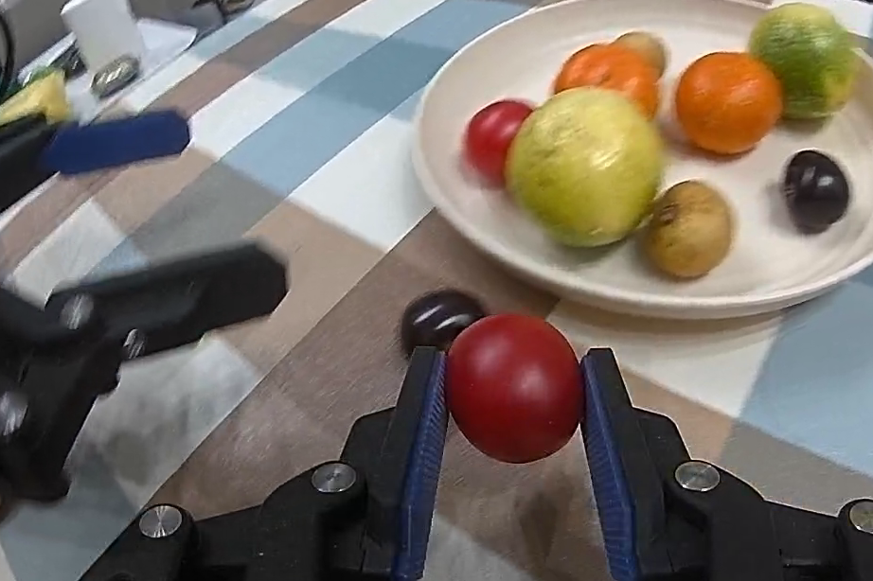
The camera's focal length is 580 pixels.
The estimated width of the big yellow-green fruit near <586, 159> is 48 mm.
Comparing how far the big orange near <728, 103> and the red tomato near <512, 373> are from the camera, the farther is the big orange.
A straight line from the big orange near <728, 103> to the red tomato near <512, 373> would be 148 mm long.
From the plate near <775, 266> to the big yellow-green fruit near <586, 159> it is 79 mm.
